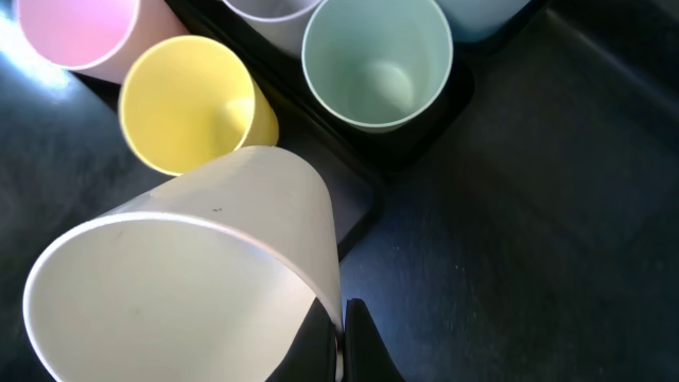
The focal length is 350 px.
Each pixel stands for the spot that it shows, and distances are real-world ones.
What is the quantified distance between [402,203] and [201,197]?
0.23m

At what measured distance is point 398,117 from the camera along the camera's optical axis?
286 mm

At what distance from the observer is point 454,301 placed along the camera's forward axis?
0.29 m

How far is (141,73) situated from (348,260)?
0.20 meters

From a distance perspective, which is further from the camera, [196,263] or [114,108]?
[114,108]

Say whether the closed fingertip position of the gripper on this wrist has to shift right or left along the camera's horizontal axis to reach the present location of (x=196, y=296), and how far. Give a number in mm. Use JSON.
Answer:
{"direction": "left", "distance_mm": 55}

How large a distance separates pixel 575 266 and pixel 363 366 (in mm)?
288

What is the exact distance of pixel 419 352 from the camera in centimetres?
29.6

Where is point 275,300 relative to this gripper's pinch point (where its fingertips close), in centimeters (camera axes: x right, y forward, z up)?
(-2.7, 4.2, -1.4)

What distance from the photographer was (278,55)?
0.30 meters

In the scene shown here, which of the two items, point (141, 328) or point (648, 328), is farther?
point (648, 328)

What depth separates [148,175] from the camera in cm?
30.9

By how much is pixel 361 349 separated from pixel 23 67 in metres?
0.42

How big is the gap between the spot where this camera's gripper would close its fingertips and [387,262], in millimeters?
204

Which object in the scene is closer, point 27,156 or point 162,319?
point 162,319

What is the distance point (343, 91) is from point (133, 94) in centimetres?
15.0

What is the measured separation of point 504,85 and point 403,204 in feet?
0.41

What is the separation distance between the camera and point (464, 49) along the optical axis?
28.3 cm

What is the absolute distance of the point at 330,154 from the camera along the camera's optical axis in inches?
11.67

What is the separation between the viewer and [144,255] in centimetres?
11.7

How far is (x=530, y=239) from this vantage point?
0.28m

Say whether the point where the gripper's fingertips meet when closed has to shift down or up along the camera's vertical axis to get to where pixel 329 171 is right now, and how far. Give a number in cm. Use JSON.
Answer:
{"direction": "up", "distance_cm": 4.9}

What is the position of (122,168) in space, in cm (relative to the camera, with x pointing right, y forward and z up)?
(-19.7, 31.2, 2.4)

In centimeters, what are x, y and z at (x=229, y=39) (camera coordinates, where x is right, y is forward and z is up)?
(-9.6, 30.0, 13.5)

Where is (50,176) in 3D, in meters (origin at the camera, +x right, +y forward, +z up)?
(-0.270, 0.320, 0.017)
